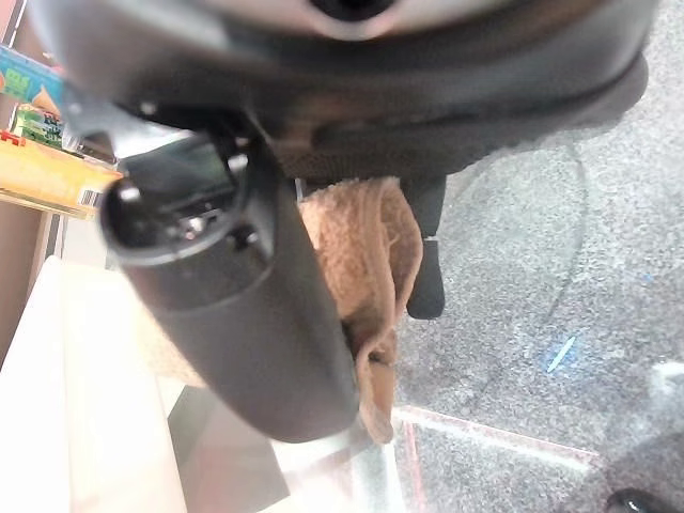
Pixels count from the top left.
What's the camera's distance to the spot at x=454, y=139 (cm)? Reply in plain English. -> From the viewpoint of this photo, the spot at x=454, y=139 is 6.2 cm away.
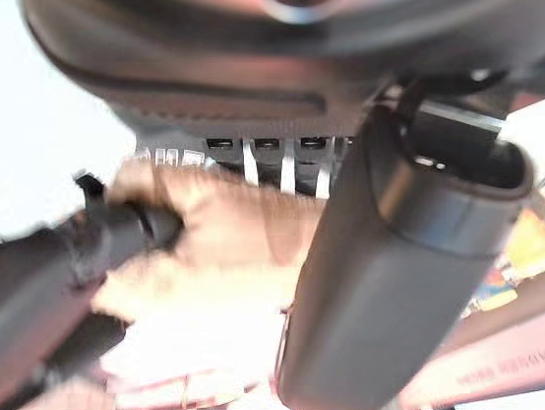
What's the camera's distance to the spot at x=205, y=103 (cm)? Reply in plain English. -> From the viewpoint of this photo, the spot at x=205, y=103 is 6.7 cm away.
